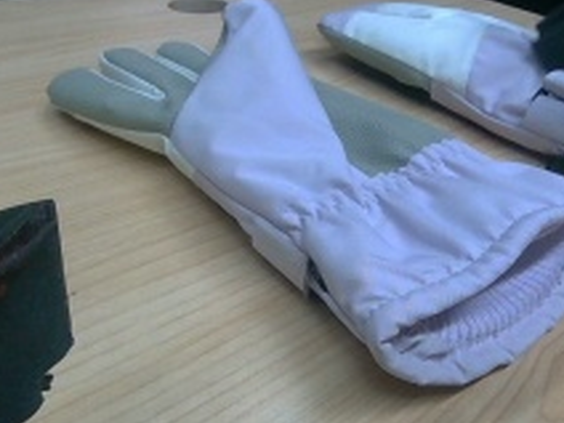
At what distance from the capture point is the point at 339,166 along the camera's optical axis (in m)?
0.191

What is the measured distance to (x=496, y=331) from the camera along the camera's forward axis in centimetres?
16.6

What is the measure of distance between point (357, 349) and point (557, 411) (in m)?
0.057

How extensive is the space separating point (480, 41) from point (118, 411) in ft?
0.838

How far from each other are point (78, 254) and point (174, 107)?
7.3 centimetres

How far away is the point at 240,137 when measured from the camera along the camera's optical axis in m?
0.206

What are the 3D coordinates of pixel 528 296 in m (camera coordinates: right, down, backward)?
(0.074, 0.025, -0.171)

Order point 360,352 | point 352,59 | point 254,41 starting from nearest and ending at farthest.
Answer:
point 360,352, point 254,41, point 352,59

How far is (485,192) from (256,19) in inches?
5.06

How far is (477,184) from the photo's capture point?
0.181 metres

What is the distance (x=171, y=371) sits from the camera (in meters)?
0.163

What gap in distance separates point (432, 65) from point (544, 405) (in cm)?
19.9

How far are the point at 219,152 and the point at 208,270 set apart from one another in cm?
4.1

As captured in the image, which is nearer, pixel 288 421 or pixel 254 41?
pixel 288 421

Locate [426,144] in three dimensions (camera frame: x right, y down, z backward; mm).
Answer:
(53, -24, -210)

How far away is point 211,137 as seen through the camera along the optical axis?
21.1 cm

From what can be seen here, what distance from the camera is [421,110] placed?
31.6 centimetres

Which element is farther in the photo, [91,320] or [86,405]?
[91,320]

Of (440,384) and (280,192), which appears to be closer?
(440,384)

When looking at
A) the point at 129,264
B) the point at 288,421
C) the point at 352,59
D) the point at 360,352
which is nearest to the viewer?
the point at 288,421

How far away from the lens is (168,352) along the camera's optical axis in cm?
16.8

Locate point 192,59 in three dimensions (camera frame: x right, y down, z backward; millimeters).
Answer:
(-46, -80, -303)

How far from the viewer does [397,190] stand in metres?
0.186
